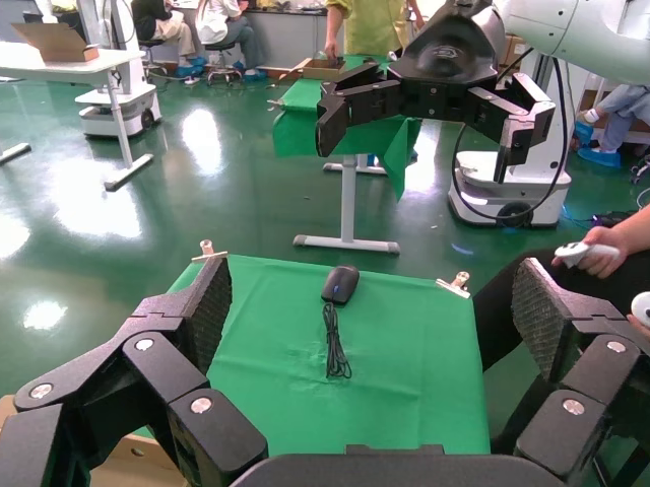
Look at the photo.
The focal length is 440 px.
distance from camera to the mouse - 86.3 cm
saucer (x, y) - not in frame
